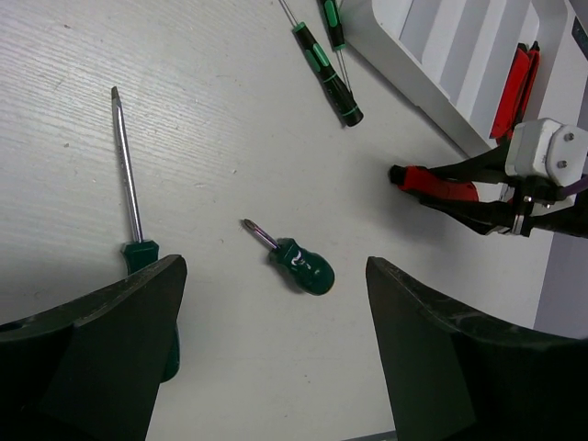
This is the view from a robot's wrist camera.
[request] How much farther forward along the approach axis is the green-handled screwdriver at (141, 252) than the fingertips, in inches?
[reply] Looks like 2.0 in.
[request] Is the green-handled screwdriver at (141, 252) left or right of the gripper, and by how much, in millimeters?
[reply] 88 mm to the left to line up with the green-handled screwdriver at (141, 252).
